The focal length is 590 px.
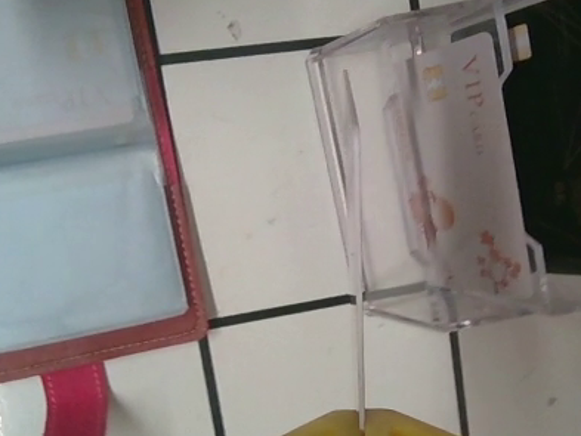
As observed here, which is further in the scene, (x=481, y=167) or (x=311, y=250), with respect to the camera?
(x=311, y=250)

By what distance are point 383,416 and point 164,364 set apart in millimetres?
158

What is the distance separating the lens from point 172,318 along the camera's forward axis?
22.0 cm

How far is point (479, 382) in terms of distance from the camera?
240mm

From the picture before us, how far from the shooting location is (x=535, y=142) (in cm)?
18.8

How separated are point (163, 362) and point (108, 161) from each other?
0.08 m

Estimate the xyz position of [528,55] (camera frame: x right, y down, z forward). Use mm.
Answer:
(77, -53, 184)

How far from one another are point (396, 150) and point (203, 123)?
75mm

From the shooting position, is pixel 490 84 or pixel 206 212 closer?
pixel 490 84

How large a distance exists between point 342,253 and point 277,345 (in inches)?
1.73

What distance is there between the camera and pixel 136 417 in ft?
0.75

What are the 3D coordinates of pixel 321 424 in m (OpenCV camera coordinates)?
(0.004, 0.029, 0.082)

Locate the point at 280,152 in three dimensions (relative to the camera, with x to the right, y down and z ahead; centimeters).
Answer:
(-0.4, -2.5, 22.4)

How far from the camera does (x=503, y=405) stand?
242mm

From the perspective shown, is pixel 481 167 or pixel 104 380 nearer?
pixel 481 167

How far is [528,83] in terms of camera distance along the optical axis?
186mm

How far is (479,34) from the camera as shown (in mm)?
175

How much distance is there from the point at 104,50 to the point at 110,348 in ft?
0.35

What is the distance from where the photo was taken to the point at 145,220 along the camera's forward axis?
214mm

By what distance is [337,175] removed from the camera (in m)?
0.23

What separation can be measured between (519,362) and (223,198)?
0.467 ft
